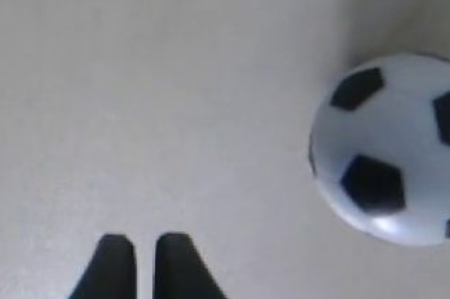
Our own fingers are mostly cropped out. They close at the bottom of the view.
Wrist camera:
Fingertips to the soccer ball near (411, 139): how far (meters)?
0.051 meters

